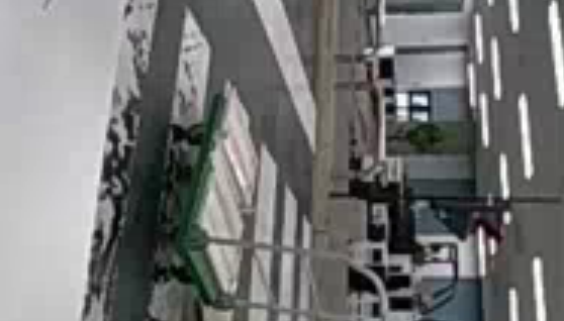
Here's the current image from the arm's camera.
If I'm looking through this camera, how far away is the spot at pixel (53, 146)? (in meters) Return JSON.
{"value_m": 0.57}
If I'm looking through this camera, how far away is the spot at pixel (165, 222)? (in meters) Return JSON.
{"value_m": 2.87}
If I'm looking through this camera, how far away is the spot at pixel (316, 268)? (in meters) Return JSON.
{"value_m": 7.13}
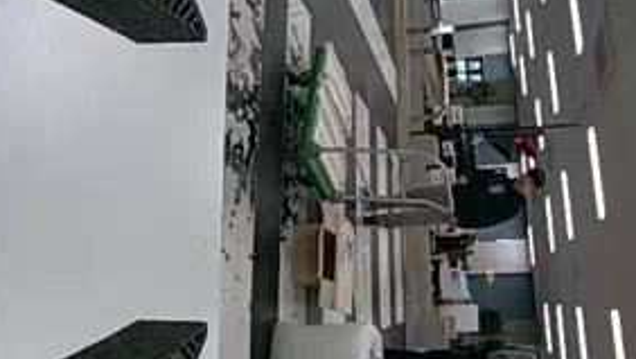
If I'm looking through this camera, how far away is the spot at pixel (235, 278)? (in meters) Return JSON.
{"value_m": 2.25}
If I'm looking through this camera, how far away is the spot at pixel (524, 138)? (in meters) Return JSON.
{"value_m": 6.68}
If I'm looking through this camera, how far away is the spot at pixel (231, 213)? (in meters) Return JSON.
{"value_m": 2.25}
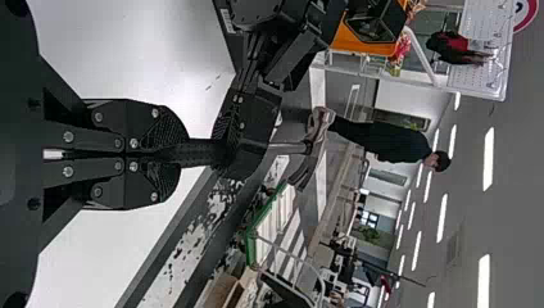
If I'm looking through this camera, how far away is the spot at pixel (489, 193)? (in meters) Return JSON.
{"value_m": 4.42}
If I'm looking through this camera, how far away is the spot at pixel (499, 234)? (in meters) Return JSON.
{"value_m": 3.73}
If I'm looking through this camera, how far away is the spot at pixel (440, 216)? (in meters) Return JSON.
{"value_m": 6.86}
